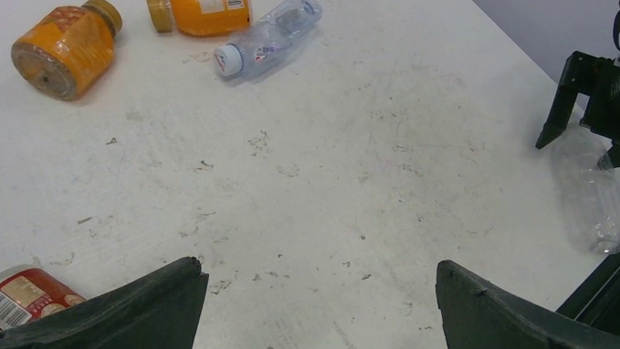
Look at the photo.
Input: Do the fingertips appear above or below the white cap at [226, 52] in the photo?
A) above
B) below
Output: B
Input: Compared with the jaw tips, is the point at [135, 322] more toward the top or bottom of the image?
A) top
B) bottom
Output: B
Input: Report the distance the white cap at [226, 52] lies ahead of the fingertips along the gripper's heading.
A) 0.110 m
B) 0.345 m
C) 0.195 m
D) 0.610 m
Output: B
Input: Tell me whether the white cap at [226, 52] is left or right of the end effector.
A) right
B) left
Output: B
